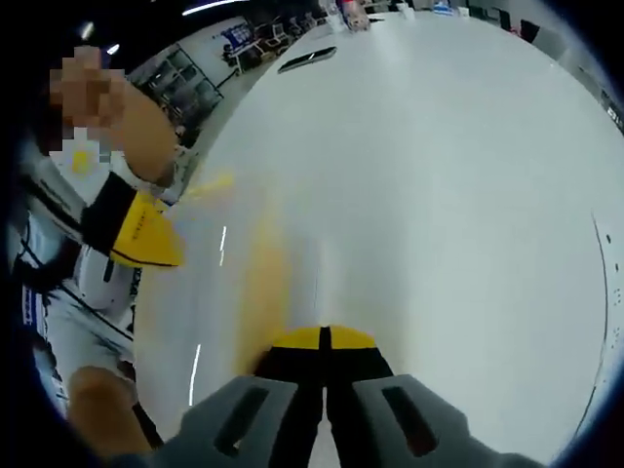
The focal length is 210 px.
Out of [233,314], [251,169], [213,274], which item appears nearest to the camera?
[233,314]

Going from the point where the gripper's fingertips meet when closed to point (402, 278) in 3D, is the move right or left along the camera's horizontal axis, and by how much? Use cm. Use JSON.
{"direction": "right", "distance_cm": 4.1}

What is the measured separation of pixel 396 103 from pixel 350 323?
241 millimetres

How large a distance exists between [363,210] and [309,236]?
0.048 meters

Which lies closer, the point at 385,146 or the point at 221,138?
the point at 385,146

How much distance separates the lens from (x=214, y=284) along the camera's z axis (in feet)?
0.621

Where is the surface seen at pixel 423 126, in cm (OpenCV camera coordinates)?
(10.3, -11.4, 17.2)

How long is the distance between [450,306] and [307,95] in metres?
0.348

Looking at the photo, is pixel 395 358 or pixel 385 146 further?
pixel 385 146

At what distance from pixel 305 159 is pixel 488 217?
0.183 m

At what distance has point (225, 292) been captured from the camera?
18.1cm

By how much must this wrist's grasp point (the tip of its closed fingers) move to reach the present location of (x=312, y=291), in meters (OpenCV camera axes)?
(-0.019, -0.016, 0.020)

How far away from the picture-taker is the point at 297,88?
1.022ft

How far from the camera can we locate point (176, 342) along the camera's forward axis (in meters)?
0.178

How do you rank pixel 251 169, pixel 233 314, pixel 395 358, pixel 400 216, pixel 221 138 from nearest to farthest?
1. pixel 395 358
2. pixel 400 216
3. pixel 233 314
4. pixel 251 169
5. pixel 221 138

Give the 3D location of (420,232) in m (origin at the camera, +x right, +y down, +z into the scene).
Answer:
(0.069, -0.003, 0.135)

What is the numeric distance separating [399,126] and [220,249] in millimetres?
232

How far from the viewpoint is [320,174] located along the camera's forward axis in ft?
0.630

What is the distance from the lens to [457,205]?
0.131 meters

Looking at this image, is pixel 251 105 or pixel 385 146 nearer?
pixel 385 146

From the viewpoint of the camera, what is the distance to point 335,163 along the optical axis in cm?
19.1

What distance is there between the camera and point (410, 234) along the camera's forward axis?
13.8 centimetres

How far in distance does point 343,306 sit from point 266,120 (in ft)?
0.999

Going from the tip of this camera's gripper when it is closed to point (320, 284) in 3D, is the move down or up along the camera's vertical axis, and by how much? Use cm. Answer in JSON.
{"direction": "up", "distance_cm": 2.1}

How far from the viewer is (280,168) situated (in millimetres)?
219

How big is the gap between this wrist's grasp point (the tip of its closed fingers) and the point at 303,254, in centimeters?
6.1

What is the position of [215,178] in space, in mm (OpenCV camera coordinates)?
(-161, -87, 270)
